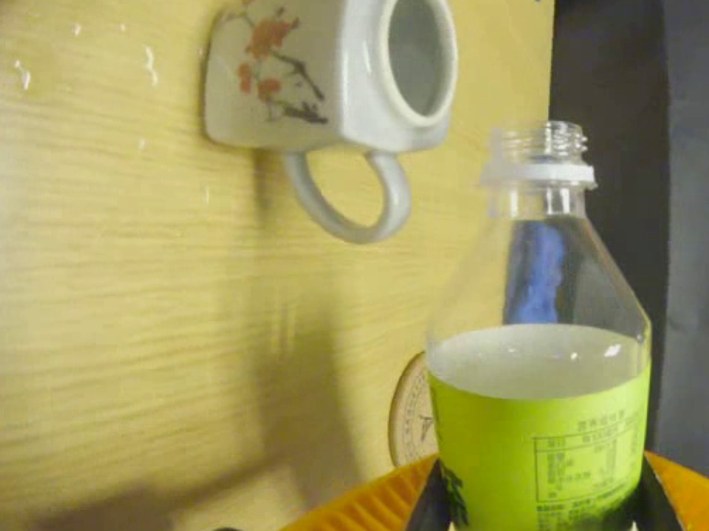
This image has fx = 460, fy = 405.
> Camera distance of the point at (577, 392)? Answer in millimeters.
87 mm
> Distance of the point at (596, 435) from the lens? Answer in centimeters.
8.6 cm
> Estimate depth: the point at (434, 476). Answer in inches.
4.9 in
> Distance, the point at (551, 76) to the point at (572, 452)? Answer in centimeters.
69.5 cm
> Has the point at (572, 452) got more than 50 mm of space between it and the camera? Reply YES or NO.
YES
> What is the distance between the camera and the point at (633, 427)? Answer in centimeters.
9.0 cm
